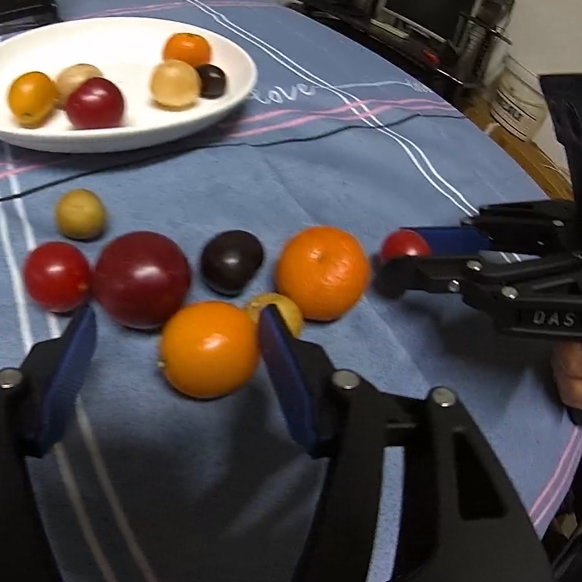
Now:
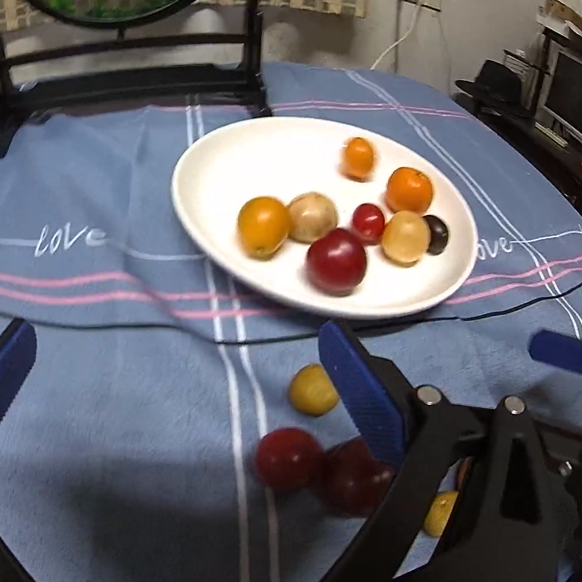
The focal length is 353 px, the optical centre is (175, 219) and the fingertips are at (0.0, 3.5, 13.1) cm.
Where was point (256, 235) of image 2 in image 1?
[21, 104]
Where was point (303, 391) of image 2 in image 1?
[68, 216]
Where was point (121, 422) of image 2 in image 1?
out of view
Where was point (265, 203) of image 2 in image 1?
[29, 78]
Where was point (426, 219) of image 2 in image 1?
[197, 67]
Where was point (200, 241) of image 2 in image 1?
out of view
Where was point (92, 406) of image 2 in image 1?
out of view
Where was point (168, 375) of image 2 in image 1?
out of view
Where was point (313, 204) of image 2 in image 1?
[78, 72]
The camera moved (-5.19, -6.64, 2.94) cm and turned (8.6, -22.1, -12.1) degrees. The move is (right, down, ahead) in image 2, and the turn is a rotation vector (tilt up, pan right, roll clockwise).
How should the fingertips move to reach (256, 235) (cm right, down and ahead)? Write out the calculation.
Same point in image 1: (21, 104)
Lens distortion: too large to triangulate
Depth ≈ 22.2 cm
Right of the camera = (x - centre x) · depth / focal length = (256 - 175) · 22.2 / 353 = 5.1 cm
Down from the camera = (y - centre y) · depth / focal length = (235 - 219) · 22.2 / 353 = 1.0 cm
From the fingertips = (right, down, depth) - fingertips = (5.1, 1.0, 22.2) - (0.0, 3.5, 13.1) = (5.1, -2.5, 9.1) cm
Between the fingers? no
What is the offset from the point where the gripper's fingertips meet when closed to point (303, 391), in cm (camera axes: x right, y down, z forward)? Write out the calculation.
Same point in image 1: (68, 216)
Lens distortion: too large to triangulate
Depth ≈ 15.0 cm
Right of the camera ≈ 6.2 cm
Down from the camera ≈ 8.4 cm
From the fingertips = (right, down, depth) - fingertips = (6.2, 8.4, 15.0) - (0.0, 3.5, 13.1) = (6.2, 4.9, 1.9) cm
Between the fingers? no
